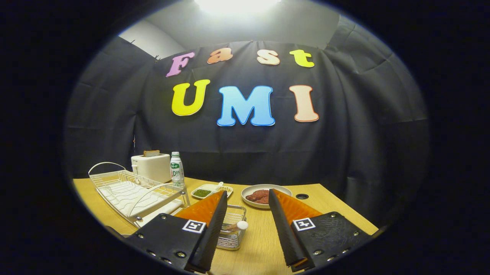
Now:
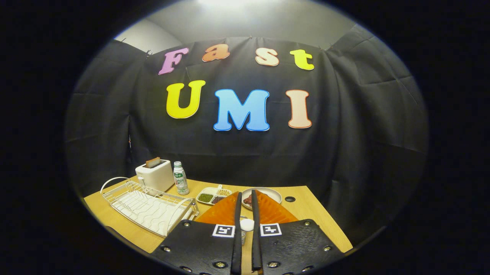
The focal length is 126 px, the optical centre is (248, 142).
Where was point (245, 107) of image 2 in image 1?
[249, 102]
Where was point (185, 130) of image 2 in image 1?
[189, 127]
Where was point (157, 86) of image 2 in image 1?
[164, 87]
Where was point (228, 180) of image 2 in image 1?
[232, 180]
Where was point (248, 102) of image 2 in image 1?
[251, 97]
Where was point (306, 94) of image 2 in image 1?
[309, 88]
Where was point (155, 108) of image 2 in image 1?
[161, 107]
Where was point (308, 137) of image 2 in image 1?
[316, 132]
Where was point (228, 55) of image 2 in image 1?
[231, 57]
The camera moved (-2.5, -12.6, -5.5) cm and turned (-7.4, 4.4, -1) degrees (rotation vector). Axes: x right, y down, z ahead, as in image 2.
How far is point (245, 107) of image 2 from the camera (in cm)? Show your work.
In image 1: (249, 102)
Lens distortion: too large to triangulate
Depth ≈ 76.1 cm
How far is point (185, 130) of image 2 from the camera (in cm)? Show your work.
In image 1: (189, 127)
Lens distortion: too large to triangulate
Depth ≈ 76.1 cm
